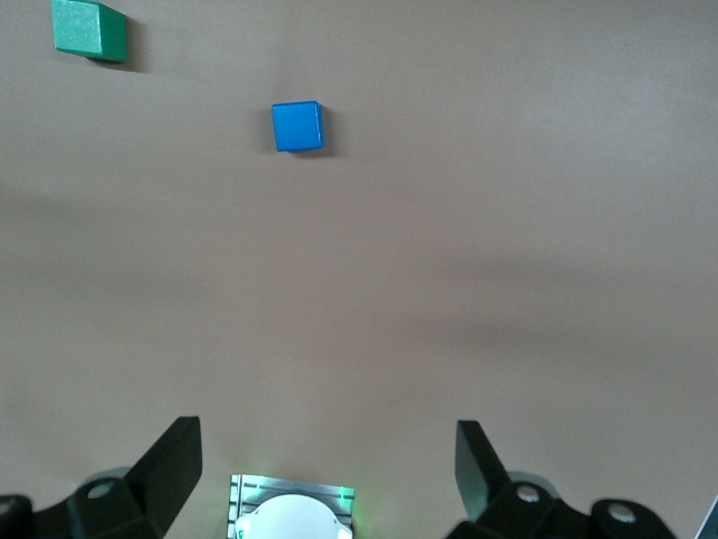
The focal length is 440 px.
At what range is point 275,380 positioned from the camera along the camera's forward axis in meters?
0.62

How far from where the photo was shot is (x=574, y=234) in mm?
560

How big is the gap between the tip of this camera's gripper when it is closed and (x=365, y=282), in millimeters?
418

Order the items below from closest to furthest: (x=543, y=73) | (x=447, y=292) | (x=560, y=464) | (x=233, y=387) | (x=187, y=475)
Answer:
(x=187, y=475) → (x=543, y=73) → (x=447, y=292) → (x=233, y=387) → (x=560, y=464)

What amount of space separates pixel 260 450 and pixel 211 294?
0.852 feet

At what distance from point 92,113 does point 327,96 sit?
0.922ft

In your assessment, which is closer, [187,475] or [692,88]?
[187,475]

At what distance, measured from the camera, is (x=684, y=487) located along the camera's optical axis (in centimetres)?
68.6

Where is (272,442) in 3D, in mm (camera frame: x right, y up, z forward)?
(-136, -261, 657)

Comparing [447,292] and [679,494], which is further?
[679,494]

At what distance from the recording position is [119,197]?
0.54 meters

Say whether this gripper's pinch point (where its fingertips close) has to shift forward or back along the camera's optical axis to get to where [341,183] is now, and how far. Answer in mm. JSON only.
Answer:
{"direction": "forward", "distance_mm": 375}

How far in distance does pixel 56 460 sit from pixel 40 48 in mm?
585

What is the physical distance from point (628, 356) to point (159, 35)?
2.409 feet

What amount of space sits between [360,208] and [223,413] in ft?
1.20

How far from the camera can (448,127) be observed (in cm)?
52.0

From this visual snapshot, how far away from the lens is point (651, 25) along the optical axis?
0.49 m

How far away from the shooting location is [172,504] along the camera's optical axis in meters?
0.13

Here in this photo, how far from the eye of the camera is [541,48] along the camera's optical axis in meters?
0.49

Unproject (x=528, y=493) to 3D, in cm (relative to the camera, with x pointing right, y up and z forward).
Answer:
(4.0, -5.3, 10.3)

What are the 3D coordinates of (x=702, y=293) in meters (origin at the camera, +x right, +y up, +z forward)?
(0.464, -0.030, 0.585)

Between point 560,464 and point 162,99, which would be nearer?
point 162,99

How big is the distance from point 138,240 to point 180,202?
0.255ft

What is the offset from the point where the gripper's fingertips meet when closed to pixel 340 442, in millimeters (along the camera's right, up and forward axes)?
(-22, -201, 494)

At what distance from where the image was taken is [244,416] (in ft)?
2.11

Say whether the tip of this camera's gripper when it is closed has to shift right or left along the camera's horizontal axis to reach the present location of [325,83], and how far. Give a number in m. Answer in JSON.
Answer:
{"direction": "left", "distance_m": 0.031}

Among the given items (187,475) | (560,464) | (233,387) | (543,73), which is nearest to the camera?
(187,475)
